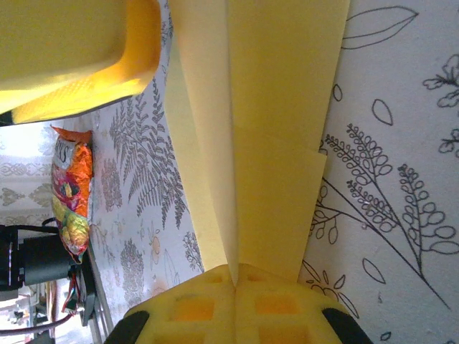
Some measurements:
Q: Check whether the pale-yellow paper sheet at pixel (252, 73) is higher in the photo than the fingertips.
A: yes
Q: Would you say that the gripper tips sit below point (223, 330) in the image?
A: no
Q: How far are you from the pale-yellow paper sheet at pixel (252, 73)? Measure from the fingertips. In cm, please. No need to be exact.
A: 7 cm
